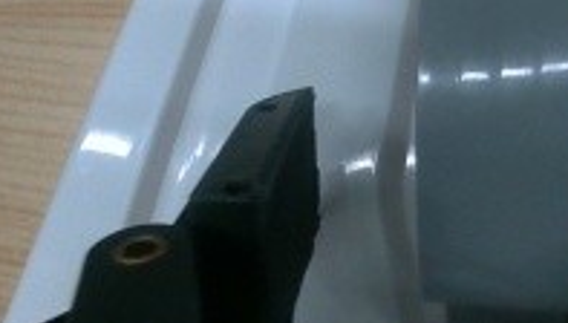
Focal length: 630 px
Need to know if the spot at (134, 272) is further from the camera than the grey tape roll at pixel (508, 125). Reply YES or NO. NO
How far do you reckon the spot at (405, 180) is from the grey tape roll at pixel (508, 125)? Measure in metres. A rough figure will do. ~0.04 metres
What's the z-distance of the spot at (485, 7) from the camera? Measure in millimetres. ~92 millimetres
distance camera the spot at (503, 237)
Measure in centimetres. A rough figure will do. ~9 centimetres
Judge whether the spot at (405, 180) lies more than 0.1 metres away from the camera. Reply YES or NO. YES
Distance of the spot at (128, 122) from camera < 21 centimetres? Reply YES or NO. YES
